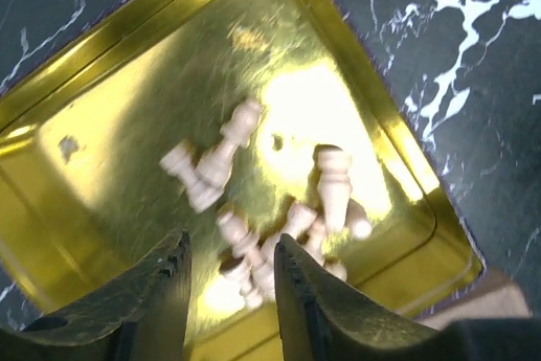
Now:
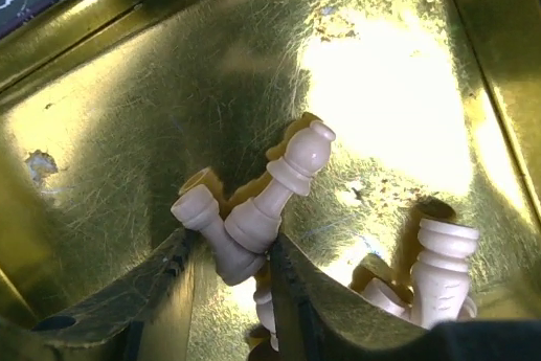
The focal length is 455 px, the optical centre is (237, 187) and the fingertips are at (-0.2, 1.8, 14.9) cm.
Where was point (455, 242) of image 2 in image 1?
[337, 162]
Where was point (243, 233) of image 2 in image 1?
[208, 176]
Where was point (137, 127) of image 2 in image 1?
[129, 114]
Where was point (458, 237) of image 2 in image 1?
[339, 158]
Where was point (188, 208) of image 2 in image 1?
[169, 160]
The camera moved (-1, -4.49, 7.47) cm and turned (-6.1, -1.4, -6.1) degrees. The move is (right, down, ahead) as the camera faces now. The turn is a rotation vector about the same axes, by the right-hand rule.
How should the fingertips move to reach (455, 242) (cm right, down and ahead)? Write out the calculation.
In image 1: (337, 162)
Lens distortion: small
With the camera's turn undone = (337, 162) rotated by (6.1, 1.4, 6.1) degrees = (355, 124)
Shift in y = 124 − 242 = -118 px
Pixels from centre = 124 − 187 = -63 px
Depth = (focal length × move down − pixels from centre × move ahead) / shift = (455 × (-4.49) − (-63) × 7.47) / (-118) = (-2042.95 − (-470.61)) / (-118) = -1572.34 / (-118) = 13.3 cm
Right of the camera = (x − centre x) × depth / focal length = (455 − 237) × 13.3 / 455 = 6.4 cm
Down from the camera = (y − centre y) × depth / focal length = (242 − 187) × 13.3 / 455 = 1.6 cm
Offset = (right, down, depth) − fingertips = (6.4, 1.6, 13.3) − (-0.2, 1.8, 14.9) = (6.6, -0.2, -1.6) cm
Between the fingers? no
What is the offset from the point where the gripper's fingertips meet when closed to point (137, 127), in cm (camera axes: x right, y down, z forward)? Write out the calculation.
In image 1: (129, 114)
Lens distortion: small
With the camera's turn undone = (129, 114) rotated by (6.1, 1.4, 6.1) degrees = (149, 53)
Shift in y = 53 − 127 = -74 px
Pixels from centre = 53 − 187 = -134 px
Depth = (focal length × move down − pixels from centre × move ahead) / shift = (455 × (-4.49) − (-134) × 7.47) / (-74) = (-2042.95 − (-1000.98)) / (-74) = -1041.97 / (-74) = 14.1 cm
Right of the camera = (x − centre x) × depth / focal length = (137 − 237) × 14.1 / 455 = -3.1 cm
Down from the camera = (y − centre y) × depth / focal length = (127 − 187) × 14.1 / 455 = -1.9 cm
Offset = (right, down, depth) − fingertips = (-3.1, -1.9, 14.1) − (-0.2, 1.8, 14.9) = (-2.9, -3.7, -0.8) cm
Between the fingers? no
